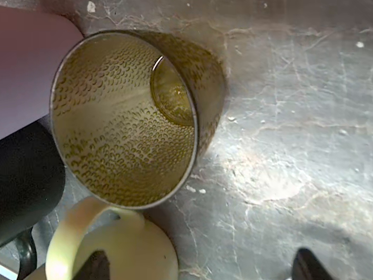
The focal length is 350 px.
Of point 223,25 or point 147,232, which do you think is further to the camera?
point 147,232

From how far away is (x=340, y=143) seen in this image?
198mm

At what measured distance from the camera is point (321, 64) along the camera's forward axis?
18.8cm

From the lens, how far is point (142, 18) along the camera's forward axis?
0.220 metres

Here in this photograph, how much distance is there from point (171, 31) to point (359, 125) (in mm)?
120

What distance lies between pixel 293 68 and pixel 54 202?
0.196 metres

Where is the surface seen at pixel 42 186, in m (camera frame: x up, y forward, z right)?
(-0.027, 0.260, -0.100)

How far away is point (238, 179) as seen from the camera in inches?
8.95

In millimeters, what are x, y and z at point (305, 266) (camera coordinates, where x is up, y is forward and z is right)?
(-28, 92, 29)

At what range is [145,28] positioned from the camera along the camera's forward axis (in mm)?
221

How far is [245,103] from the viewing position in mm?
211

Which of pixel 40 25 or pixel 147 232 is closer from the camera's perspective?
pixel 40 25

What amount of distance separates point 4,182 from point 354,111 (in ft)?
0.698

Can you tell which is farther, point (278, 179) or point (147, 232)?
point (147, 232)

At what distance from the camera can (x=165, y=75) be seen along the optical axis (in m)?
0.220

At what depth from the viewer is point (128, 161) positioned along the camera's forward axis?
19.2 cm

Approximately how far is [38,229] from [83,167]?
15.7 cm
